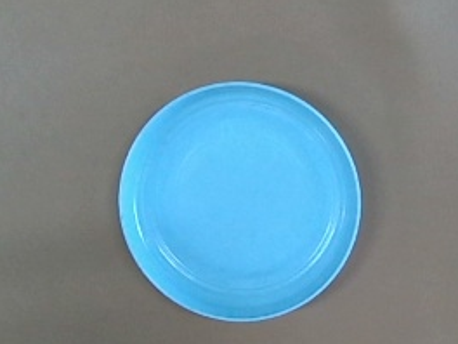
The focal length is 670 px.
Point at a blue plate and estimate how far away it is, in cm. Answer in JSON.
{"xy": [242, 198], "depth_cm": 56.8}
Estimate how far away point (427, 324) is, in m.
0.578
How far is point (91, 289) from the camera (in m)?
0.589
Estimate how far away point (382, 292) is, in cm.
57.7
